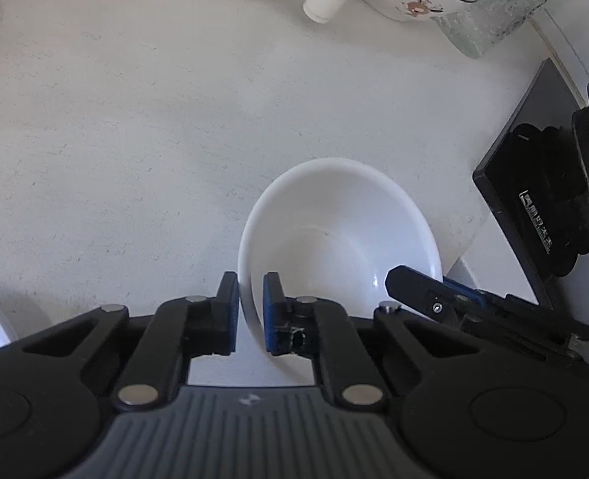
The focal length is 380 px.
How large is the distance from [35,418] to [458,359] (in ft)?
0.263

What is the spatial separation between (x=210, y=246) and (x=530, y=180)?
0.344m

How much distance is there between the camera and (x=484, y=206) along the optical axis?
322mm

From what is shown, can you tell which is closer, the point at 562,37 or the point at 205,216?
the point at 205,216

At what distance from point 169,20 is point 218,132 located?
0.096 meters

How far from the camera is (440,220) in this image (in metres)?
0.291

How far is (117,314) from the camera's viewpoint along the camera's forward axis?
0.090m

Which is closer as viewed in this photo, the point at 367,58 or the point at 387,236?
the point at 387,236

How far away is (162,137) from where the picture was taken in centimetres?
20.8

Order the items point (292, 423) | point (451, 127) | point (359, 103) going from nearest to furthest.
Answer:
point (292, 423), point (359, 103), point (451, 127)

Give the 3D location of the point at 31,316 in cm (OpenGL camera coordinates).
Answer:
(-13.1, -4.4, -15.8)

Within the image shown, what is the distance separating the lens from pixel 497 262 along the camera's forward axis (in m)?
0.315

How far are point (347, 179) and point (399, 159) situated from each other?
11.0 centimetres

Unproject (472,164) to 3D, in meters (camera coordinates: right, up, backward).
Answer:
(0.169, 0.065, -0.328)

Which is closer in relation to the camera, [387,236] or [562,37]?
[387,236]

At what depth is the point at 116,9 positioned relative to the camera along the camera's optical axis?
0.687 feet

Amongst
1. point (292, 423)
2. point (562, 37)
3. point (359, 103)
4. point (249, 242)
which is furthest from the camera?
point (562, 37)

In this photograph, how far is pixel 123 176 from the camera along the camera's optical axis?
193 millimetres

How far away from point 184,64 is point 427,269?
0.197 meters

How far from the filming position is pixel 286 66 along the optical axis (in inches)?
10.17

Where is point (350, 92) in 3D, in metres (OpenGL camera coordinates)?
(0.045, 0.112, -0.279)

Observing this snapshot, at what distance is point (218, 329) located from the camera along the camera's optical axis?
0.105m

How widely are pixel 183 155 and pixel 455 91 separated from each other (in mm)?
287
